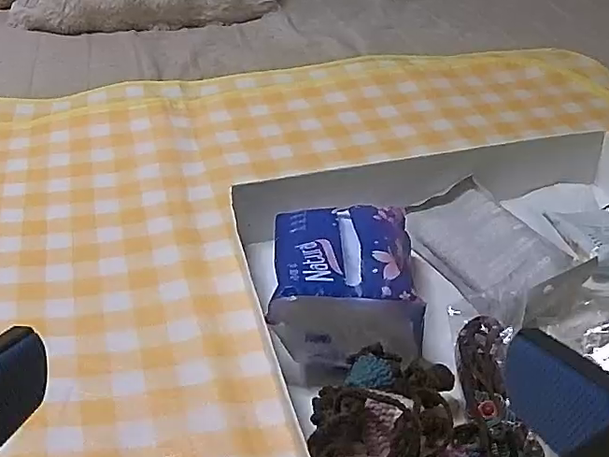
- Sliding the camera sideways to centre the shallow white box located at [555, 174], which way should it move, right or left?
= right
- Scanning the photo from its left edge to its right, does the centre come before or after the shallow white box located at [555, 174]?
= before
